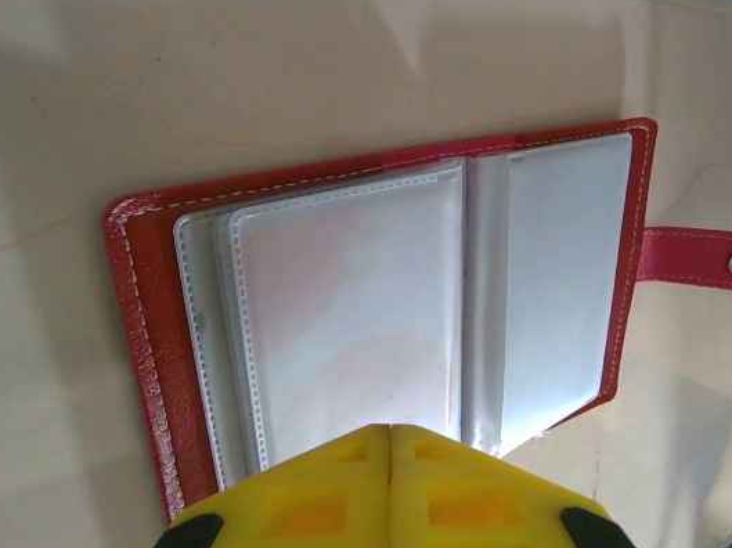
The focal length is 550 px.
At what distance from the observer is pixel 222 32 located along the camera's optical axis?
98mm

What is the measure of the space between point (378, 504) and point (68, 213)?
0.233 feet

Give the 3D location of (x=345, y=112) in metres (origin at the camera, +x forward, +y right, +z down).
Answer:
(0.116, -0.004, -0.035)

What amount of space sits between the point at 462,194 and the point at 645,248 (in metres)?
0.098

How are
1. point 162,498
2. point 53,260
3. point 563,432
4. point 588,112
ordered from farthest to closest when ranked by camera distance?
point 563,432
point 588,112
point 162,498
point 53,260

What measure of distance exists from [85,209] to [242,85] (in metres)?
0.036

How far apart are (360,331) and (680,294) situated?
16.5 centimetres

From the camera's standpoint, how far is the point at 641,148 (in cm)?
16.4

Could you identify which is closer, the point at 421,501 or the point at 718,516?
the point at 421,501

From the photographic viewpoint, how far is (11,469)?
0.104m

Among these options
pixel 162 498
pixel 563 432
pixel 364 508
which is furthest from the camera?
pixel 563 432

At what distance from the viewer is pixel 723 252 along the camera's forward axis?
0.592ft

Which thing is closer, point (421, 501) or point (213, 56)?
point (421, 501)

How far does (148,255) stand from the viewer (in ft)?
0.329

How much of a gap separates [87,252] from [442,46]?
8.7 cm

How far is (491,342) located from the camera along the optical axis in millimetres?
152

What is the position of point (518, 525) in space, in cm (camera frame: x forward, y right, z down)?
(6.4, 1.8, 2.9)

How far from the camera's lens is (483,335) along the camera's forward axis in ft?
0.491

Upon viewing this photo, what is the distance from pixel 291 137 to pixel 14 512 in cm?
9.0

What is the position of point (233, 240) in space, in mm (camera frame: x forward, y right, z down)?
(104, -25, -6)

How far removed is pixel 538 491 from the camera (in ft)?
0.226

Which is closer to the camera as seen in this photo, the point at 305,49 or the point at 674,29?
the point at 305,49

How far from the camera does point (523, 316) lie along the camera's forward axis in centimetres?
15.7
